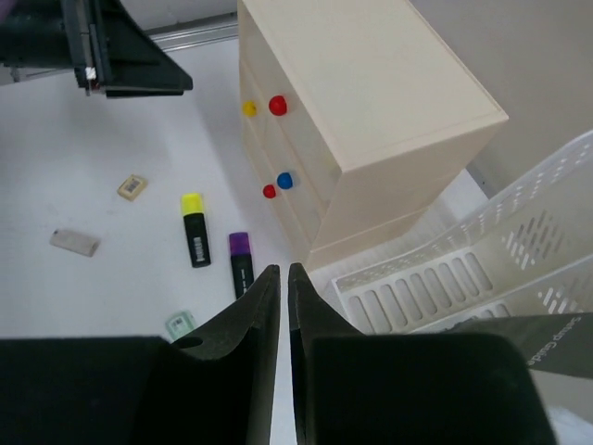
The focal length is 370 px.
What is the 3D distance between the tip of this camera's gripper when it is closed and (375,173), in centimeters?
17.8

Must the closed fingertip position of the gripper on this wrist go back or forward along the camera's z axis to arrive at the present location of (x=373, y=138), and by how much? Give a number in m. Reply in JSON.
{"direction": "forward", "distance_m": 0.142}

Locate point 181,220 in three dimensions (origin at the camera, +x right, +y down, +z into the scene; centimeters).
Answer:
(-16.0, -0.7, 50.1)

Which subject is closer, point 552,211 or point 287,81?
point 287,81

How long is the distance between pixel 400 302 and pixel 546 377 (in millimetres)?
218

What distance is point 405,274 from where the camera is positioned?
0.50m

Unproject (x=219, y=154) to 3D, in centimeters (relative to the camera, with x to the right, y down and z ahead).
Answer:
(-12.0, -10.7, 55.6)

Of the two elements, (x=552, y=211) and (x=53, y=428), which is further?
(x=552, y=211)

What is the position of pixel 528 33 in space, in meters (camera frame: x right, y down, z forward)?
(0.295, -0.245, 0.464)

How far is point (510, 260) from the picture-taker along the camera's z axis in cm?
47.5

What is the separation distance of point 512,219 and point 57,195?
59.8cm

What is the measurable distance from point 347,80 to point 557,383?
28.4cm

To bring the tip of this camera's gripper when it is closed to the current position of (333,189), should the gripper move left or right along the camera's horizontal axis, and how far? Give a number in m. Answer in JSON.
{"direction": "right", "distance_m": 0.034}

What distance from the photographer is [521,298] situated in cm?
46.2

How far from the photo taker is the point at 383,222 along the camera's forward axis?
1.432 ft

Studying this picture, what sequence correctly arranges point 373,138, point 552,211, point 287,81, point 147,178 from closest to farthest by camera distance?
point 373,138 < point 287,81 < point 552,211 < point 147,178

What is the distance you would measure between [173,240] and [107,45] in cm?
24.8

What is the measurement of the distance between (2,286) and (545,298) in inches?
25.47

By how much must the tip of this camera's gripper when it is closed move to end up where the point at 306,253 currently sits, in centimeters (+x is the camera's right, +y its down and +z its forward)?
(1.4, 1.4, 28.7)

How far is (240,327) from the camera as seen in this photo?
84mm

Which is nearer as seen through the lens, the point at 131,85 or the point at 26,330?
the point at 131,85

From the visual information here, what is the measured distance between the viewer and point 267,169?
480mm

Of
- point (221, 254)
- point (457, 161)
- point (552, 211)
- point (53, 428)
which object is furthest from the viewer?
point (221, 254)

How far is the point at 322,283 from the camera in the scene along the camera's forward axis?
0.49 meters

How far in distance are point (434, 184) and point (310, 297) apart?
0.32m

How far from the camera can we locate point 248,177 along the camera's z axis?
54.4 centimetres

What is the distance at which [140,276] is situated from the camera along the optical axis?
0.46 meters
